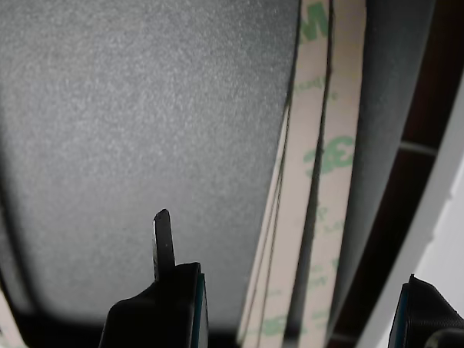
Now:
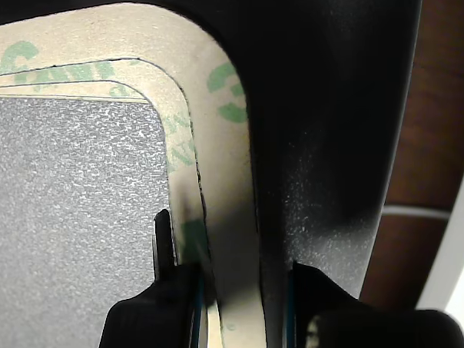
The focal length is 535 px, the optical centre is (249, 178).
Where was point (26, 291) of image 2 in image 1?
[127, 106]
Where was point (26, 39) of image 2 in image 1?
out of view
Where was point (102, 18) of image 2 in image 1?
out of view
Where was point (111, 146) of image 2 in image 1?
out of view
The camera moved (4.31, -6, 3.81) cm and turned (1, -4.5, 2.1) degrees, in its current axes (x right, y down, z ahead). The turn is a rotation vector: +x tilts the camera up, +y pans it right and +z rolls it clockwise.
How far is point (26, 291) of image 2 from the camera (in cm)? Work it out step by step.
Match in image 1: (127, 106)
Lens distortion: too large to triangulate
Estimated depth ≈ 15.8 cm
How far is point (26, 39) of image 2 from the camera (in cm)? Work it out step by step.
Match in image 1: out of view, so can't triangulate
Estimated depth ≈ 8.9 cm
